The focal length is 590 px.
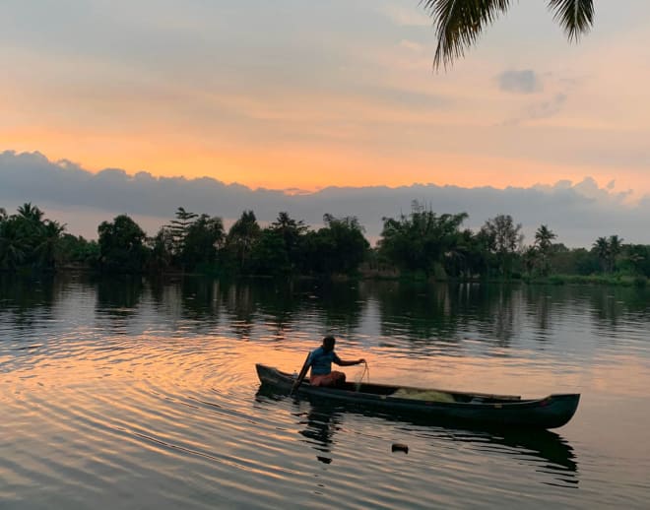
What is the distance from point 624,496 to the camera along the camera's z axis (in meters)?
10.1

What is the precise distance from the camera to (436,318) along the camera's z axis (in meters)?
42.2

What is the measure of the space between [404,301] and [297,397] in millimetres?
44548

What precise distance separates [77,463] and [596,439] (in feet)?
36.6

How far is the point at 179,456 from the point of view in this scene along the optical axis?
36.8 feet

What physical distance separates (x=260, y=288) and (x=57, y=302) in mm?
33159

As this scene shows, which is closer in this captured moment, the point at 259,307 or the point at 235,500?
the point at 235,500

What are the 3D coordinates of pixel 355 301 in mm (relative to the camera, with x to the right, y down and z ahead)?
(2978, 4638, 58406)

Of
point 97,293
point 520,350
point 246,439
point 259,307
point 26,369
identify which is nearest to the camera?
point 246,439

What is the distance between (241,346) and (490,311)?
30476mm

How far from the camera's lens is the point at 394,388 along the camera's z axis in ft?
51.9

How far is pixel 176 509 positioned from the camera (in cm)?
891

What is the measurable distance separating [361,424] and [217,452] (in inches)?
154

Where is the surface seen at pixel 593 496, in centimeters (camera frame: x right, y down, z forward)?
(460, 414, 1009)

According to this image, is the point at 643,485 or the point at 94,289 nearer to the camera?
the point at 643,485

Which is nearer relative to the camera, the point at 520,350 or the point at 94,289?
the point at 520,350

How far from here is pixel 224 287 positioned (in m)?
77.1

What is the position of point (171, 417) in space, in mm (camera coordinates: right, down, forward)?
(-3609, 3841, 13883)

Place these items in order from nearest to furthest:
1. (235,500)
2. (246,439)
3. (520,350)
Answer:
(235,500)
(246,439)
(520,350)

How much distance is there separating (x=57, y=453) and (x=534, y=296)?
74.4 meters

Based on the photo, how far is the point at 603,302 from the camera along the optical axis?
66.6 metres

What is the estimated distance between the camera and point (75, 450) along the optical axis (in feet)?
37.3

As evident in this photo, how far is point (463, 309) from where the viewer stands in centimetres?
5169
